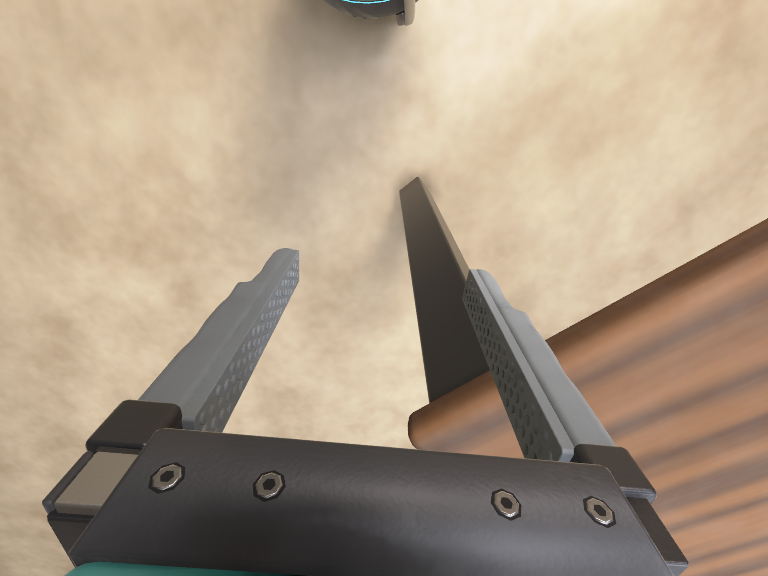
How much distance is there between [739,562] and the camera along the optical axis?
31.4 centimetres

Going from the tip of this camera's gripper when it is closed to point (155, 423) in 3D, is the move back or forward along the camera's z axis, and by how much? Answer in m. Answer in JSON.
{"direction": "back", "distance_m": 0.100}

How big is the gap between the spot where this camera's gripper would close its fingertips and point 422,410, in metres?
0.14

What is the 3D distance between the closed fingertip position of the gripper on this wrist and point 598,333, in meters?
0.14

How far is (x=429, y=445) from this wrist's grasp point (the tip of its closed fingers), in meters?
0.14

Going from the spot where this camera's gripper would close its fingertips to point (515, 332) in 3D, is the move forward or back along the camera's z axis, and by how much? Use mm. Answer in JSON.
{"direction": "back", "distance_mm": 50}

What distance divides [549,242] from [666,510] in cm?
89.8

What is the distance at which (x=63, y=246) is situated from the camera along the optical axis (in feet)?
3.56

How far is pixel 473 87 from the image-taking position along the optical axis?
2.876 ft

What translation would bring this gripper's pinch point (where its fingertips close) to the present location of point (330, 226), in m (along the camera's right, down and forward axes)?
(-0.162, -0.181, 0.881)

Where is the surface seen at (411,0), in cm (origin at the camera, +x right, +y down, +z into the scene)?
(4.6, -48.6, 58.2)

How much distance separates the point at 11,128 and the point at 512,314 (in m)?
1.39

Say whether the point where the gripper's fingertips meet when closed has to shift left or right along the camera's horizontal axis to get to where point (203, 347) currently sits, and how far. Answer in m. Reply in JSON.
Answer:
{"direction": "left", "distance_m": 0.048}

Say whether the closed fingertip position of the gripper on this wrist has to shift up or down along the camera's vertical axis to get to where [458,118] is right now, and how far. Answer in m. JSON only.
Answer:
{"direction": "up", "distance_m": 0.441}

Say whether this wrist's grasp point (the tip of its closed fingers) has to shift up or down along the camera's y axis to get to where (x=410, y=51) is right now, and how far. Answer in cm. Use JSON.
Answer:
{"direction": "up", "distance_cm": 57.2}

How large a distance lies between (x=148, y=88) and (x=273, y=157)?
1.114 ft

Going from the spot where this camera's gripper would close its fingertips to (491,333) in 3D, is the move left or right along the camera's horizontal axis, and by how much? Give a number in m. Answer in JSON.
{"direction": "right", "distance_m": 0.040}

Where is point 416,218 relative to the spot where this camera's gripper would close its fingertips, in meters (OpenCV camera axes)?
(0.064, -0.131, 0.512)

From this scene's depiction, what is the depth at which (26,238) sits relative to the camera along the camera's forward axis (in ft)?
3.52

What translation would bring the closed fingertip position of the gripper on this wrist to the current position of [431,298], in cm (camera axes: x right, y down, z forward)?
(5.6, 1.9, 23.6)
